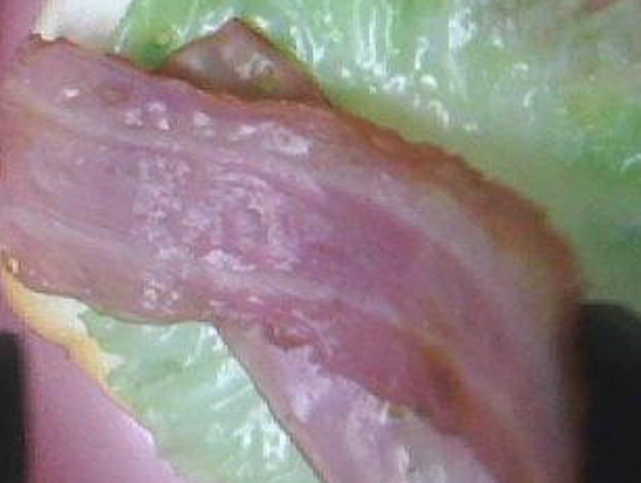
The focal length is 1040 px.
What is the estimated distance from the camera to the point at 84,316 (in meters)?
0.20

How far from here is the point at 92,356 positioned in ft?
0.66

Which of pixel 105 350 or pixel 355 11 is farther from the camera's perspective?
pixel 105 350

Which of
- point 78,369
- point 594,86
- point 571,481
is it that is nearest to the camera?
point 571,481

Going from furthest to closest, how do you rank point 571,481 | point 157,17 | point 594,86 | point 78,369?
point 78,369 > point 157,17 > point 594,86 > point 571,481

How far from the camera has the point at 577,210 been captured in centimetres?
15.9

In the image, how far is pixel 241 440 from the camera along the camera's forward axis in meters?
0.19

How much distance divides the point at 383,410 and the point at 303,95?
0.173ft

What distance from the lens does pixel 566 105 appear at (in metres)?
0.16

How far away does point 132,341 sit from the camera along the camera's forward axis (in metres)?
0.19

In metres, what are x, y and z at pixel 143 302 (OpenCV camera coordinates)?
(-0.030, 0.010, 0.178)

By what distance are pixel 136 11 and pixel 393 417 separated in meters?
0.08

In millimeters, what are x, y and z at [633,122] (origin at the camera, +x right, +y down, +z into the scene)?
(46, -18, 155)

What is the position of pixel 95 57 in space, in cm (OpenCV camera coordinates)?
(-4.0, -3.2, 18.1)

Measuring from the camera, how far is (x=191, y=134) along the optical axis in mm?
167

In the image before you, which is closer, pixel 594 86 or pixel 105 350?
pixel 594 86

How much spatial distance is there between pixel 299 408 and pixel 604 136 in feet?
0.22

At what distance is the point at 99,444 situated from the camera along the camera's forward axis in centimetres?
22.5

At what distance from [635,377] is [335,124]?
0.217ft

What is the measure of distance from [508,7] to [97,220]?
78mm

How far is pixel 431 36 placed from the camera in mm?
163
